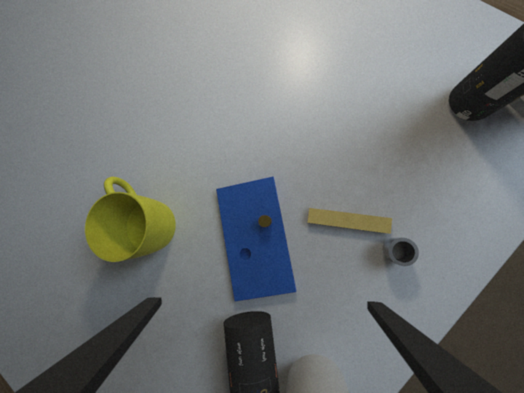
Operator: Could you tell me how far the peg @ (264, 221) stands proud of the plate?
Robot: 1.6 centimeters.
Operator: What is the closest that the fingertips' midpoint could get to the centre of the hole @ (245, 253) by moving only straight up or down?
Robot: 5.7 centimeters.
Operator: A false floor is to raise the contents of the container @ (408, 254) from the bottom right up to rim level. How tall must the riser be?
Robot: 2.3 centimeters.
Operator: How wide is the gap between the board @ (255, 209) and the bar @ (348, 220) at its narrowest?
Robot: 3.1 centimeters.
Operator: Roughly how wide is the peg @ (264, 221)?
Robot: 1.5 centimeters.
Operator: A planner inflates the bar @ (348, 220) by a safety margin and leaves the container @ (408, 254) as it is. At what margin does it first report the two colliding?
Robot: 0.5 centimeters.
